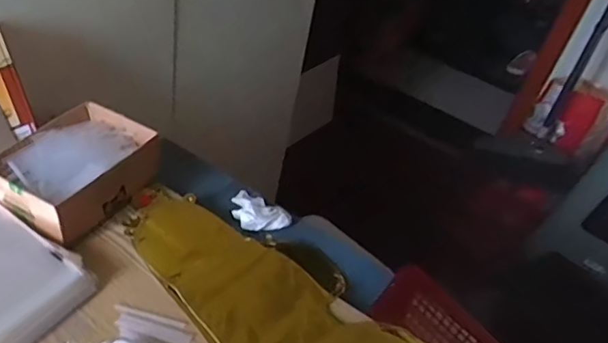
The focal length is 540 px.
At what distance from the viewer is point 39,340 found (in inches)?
19.53

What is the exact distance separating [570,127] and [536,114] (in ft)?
0.962

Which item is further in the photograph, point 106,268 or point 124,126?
point 124,126

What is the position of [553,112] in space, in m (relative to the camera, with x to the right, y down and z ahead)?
(0.945, -0.219, 2.301)

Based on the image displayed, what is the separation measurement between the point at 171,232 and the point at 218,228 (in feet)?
0.190

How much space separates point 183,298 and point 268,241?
0.154 meters

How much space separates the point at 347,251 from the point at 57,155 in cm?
37.9

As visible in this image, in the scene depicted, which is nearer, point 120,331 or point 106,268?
point 120,331

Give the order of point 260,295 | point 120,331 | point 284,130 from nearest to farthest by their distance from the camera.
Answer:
1. point 120,331
2. point 260,295
3. point 284,130

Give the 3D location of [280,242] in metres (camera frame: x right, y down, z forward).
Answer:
(-0.032, 0.091, 0.687)

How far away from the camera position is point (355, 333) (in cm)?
58.1

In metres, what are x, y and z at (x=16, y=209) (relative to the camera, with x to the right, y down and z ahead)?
(-0.337, 0.043, 0.583)

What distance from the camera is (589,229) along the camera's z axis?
7.077 feet

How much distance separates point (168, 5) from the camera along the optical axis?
0.975m

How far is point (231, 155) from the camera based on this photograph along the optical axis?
1.824 m

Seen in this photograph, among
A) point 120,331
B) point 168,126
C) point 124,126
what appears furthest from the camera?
point 168,126

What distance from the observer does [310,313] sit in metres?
0.579

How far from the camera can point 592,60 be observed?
2626mm

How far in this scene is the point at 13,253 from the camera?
53.9cm

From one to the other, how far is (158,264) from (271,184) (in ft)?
4.139

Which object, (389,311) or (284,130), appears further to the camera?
(284,130)

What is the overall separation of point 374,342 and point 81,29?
0.713 m

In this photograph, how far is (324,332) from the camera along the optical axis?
1.874ft
